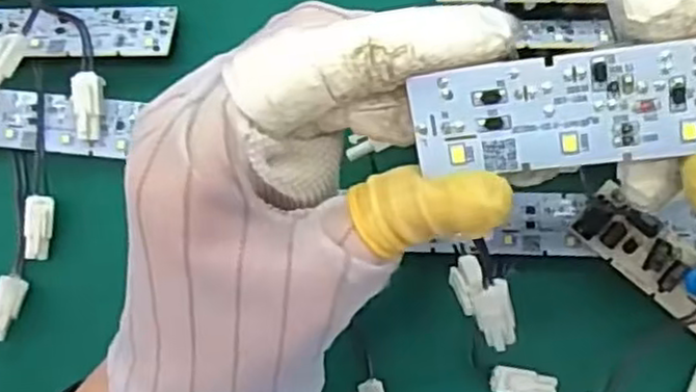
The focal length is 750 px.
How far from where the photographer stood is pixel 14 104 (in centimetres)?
32.7

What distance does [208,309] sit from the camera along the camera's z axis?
0.583ft

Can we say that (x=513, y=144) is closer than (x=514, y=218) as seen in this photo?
Yes

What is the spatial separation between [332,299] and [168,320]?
1.60 inches

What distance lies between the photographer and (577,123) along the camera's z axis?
154 millimetres

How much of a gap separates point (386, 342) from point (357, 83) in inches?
6.51

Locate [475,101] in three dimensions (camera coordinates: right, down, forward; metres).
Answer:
(0.027, -0.020, 0.157)

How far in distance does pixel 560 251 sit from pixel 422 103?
15.0 centimetres

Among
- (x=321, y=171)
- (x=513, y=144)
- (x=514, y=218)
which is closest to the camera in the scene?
(x=513, y=144)

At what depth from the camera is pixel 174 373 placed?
0.19 meters

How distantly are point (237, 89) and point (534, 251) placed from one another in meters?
0.17

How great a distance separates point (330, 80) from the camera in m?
0.15

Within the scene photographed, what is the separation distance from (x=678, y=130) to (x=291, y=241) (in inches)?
3.43

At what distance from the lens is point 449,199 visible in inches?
6.29

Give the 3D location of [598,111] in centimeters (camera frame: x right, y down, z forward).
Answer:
(5.2, -1.7, 15.2)

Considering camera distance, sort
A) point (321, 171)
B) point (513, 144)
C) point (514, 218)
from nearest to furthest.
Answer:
point (513, 144), point (321, 171), point (514, 218)

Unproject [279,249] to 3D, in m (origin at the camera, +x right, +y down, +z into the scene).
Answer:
(-0.015, 0.012, 0.173)

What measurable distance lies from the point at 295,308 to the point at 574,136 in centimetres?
7.5

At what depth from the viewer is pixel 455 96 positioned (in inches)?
6.23

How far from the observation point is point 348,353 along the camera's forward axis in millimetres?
299

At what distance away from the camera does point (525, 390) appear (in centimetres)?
28.7
